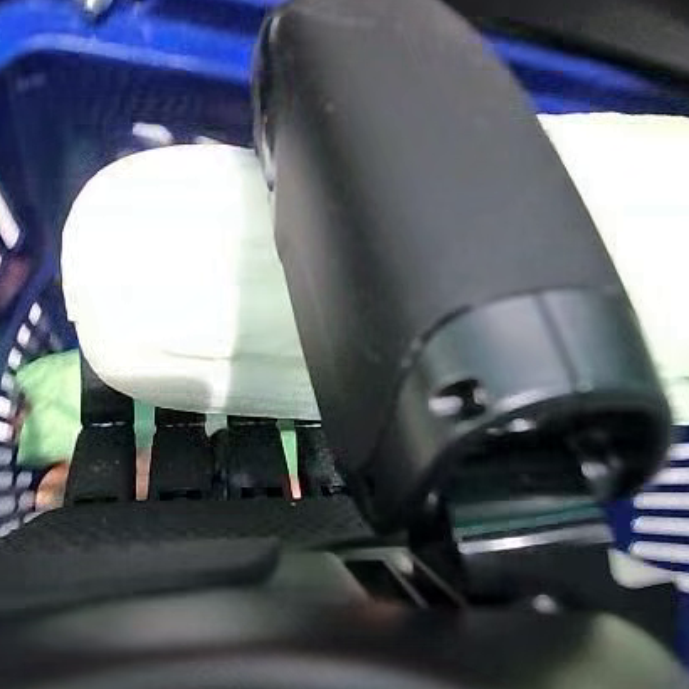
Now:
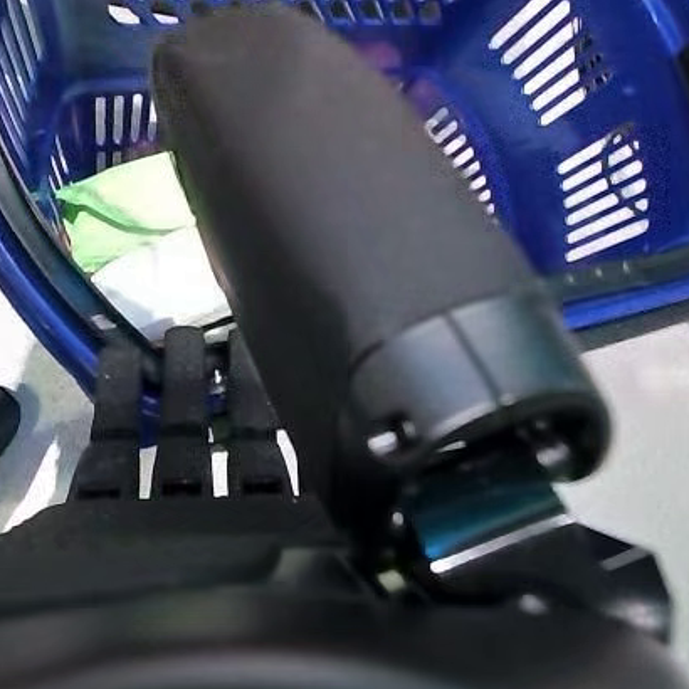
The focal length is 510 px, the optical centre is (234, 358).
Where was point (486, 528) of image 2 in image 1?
on the gripper
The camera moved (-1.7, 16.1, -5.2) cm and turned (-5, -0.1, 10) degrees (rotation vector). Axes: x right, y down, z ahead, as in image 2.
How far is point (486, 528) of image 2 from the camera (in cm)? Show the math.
Same point in image 1: it moves with the camera, so can't triangulate
Depth: about 5.5 cm
